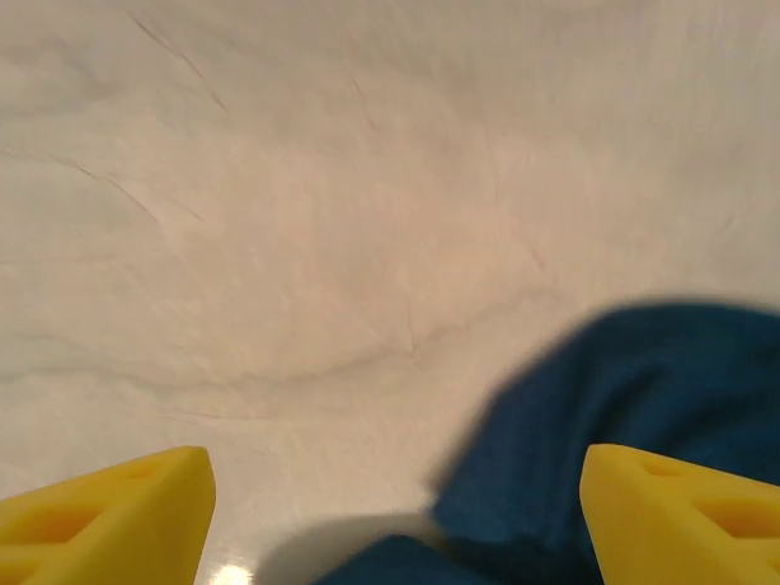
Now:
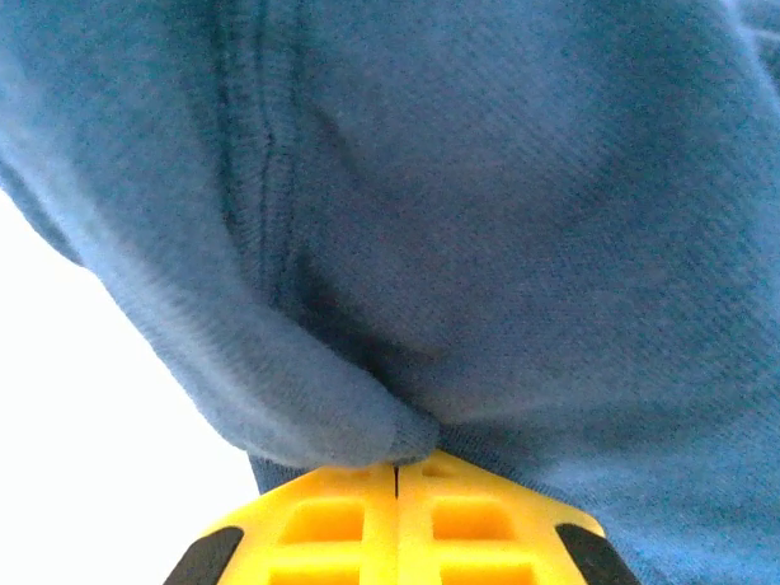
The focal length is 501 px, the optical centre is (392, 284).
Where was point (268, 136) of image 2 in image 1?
out of view
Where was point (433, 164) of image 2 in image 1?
out of view
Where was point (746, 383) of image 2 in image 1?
out of view
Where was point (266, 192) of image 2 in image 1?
out of view
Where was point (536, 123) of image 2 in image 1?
out of view
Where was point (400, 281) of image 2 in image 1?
out of view
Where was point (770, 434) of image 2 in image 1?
out of view
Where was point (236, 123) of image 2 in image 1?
out of view
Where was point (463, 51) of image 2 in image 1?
out of view
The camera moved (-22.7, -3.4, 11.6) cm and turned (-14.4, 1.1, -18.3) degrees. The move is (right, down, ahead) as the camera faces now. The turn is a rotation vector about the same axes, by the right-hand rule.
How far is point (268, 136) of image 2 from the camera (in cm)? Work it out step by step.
Same point in image 1: out of view, so can't triangulate
Depth ≈ 6.4 cm
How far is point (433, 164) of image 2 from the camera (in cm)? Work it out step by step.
Same point in image 1: out of view, so can't triangulate
Depth ≈ 6.3 cm
